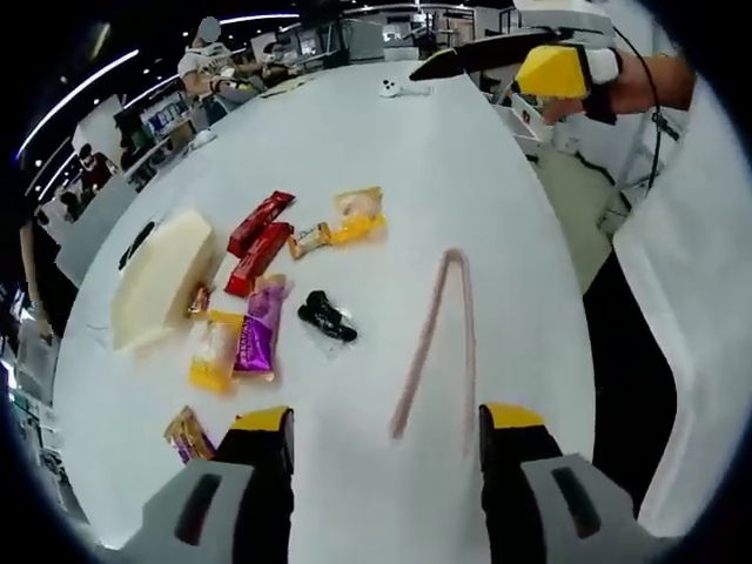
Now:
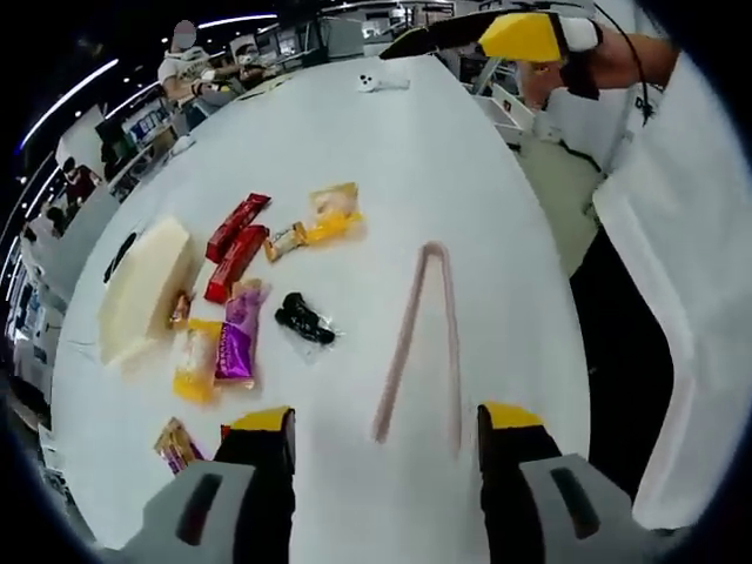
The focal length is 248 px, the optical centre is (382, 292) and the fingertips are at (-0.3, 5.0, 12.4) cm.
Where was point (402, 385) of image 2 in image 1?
[420, 385]
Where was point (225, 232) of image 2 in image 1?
[248, 227]
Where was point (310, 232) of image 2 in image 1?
[335, 233]
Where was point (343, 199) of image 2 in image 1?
[368, 202]
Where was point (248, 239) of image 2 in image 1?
[273, 235]
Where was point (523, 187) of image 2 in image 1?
[540, 199]
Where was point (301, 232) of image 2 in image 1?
[326, 232]
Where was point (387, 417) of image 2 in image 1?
[404, 416]
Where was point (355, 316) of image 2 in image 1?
[376, 317]
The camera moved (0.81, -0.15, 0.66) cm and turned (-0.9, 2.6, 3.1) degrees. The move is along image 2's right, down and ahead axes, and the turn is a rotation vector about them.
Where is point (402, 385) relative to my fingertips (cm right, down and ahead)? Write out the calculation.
In image 1: (420, 385)
Lens distortion: too large to triangulate
Depth: about 14.6 cm
Right of the camera: about 1.2 cm
Down from the camera: about 5.8 cm
Offset = (right, down, depth) - fingertips = (1.2, 5.8, 14.6) - (-0.3, 5.0, 12.4) = (1.5, 0.8, 2.2) cm
Between the fingers? no
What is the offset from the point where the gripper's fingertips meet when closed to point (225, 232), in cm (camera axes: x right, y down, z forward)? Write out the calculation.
In image 1: (248, 227)
Lens distortion: too large to triangulate
Depth: about 22.3 cm
Right of the camera: about -16.9 cm
Down from the camera: about -6.5 cm
Offset = (right, down, depth) - fingertips = (-16.9, -6.5, 22.3) - (-0.3, 5.0, 12.4) = (-16.6, -11.5, 9.9) cm
Between the fingers? no
